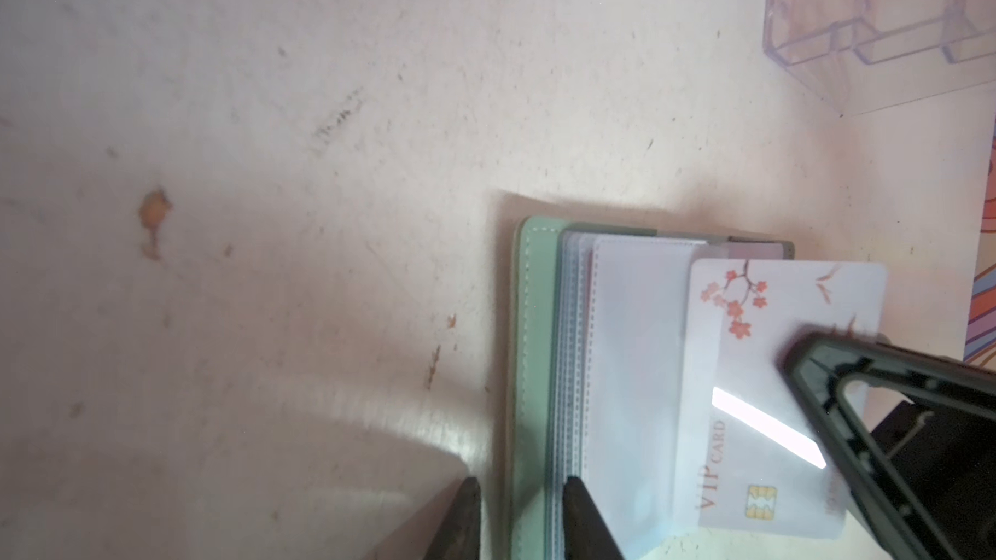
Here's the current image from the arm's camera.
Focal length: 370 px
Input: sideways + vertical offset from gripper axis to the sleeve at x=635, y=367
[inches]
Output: right: 1.4 in and up: 0.8 in
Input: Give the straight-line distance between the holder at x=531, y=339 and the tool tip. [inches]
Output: 1.6 in
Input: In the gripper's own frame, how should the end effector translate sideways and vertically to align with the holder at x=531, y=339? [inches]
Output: right: 0.1 in and up: 1.3 in
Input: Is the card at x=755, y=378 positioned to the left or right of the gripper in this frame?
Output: right
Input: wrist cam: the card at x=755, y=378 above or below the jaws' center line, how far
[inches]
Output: up: 0.5 in
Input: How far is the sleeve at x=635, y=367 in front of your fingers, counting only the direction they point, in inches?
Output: 1.0 in
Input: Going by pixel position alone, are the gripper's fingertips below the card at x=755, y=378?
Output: yes
